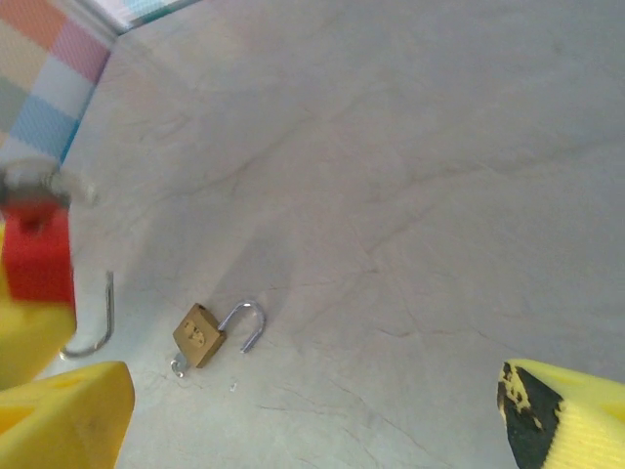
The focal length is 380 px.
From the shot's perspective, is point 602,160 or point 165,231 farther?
point 165,231

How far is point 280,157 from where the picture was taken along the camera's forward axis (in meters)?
0.400

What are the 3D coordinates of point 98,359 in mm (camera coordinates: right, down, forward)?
(-243, 143, 441)

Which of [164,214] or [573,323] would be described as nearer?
[573,323]

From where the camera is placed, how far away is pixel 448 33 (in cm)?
34.5

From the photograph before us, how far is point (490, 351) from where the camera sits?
243mm

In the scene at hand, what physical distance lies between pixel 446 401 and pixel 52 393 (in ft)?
0.766

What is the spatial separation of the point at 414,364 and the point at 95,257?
44.7cm

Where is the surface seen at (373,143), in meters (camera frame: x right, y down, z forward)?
(0.059, -0.084, 0.346)

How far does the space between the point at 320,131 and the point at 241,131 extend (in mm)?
113

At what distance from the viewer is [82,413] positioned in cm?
7.5

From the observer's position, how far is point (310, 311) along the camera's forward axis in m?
0.320

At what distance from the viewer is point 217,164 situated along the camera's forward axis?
0.451m

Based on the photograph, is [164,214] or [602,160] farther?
[164,214]

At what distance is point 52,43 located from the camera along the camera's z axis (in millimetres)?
711

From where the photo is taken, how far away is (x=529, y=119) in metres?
0.281

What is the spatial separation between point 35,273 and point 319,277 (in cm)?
21.9
